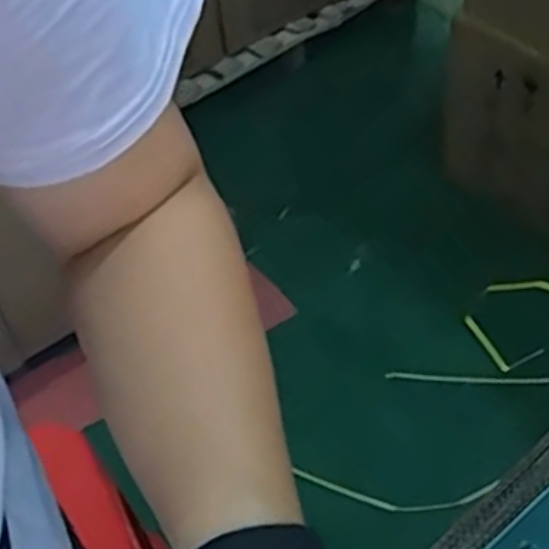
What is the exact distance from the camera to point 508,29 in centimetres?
167.4

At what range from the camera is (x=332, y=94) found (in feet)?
7.92

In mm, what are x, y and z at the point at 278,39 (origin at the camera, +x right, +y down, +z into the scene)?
(12, -662, 2404)

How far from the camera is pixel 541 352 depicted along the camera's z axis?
1.59 meters

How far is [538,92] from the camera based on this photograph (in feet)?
5.40

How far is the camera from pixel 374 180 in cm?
237.9

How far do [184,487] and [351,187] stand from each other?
207.5 cm

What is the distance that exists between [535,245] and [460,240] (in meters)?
0.26

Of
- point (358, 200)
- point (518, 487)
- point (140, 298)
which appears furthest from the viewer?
point (358, 200)

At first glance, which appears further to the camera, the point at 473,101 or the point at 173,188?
the point at 473,101

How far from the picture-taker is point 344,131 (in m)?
2.42

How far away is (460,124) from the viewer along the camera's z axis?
219.3 centimetres

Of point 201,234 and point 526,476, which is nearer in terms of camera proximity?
point 201,234

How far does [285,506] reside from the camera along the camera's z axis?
0.31 m

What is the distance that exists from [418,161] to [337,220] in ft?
1.04

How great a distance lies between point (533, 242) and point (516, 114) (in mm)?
423

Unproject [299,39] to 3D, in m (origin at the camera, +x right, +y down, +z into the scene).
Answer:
(0.073, -0.668, 2.422)

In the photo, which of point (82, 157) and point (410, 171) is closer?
point (82, 157)

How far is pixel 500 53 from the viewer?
171.8 cm

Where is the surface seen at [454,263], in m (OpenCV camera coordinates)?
(0.485, -0.029, 2.235)

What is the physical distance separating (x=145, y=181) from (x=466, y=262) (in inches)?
76.49

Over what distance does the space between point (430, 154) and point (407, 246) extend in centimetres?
29.8

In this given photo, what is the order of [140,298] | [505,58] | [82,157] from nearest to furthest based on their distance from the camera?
[82,157]
[140,298]
[505,58]
